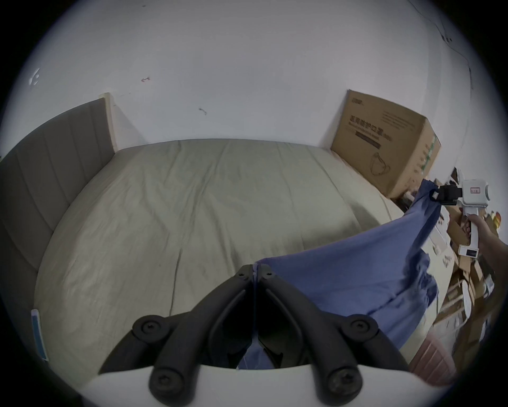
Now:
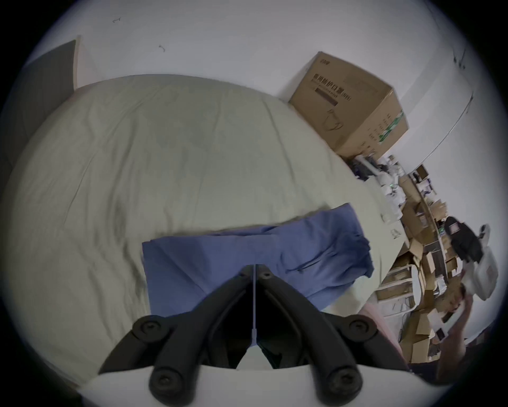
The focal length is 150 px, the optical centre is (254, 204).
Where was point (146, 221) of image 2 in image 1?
hidden
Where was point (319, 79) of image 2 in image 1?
[356, 121]
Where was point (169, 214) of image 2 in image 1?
hidden
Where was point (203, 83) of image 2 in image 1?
[253, 147]
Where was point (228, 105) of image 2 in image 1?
[291, 174]
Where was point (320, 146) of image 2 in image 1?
[375, 198]
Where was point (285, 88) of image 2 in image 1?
[325, 136]
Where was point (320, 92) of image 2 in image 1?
[360, 136]
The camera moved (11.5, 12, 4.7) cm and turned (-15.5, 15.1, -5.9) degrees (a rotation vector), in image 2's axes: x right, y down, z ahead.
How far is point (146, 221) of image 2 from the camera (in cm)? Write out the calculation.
In image 1: hidden, so can't triangulate
Depth ≈ 18.6 cm
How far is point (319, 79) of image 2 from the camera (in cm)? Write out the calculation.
In image 1: (356, 121)
Lens distortion: too large to triangulate
Depth ≈ 68.7 cm
